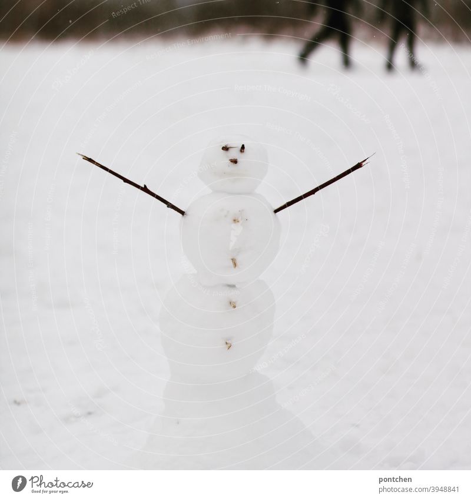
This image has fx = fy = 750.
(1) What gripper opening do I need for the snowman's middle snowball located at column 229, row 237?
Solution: 11.1 cm
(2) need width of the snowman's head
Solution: 7.8 cm
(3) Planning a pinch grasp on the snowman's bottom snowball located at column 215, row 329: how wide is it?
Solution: 13.3 cm
